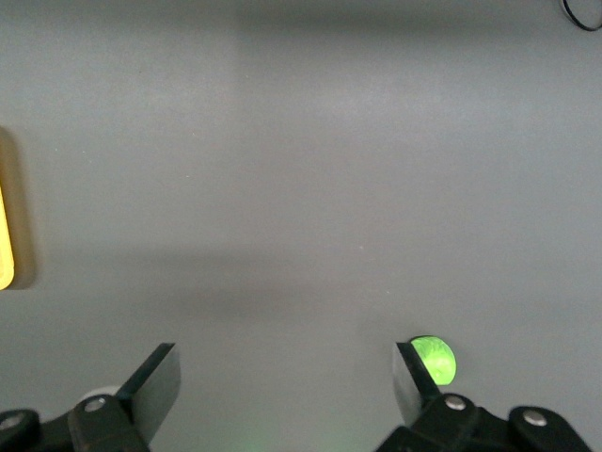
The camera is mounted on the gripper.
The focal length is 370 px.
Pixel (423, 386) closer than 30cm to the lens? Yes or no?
yes
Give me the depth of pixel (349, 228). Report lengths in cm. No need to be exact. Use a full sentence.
Seen from the camera, pixel (349, 228) lies at a depth of 57cm.
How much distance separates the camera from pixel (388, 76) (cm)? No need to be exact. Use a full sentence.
The camera is separated from pixel (388, 76) by 52cm.
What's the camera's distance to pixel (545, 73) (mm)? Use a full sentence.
The camera is separated from pixel (545, 73) by 517mm.
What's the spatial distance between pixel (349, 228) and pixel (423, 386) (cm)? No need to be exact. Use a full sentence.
The straight-line distance between pixel (349, 228) and pixel (423, 386) is 46cm.
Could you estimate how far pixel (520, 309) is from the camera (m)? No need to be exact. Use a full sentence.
The range from the camera to pixel (520, 309) is 0.59m.
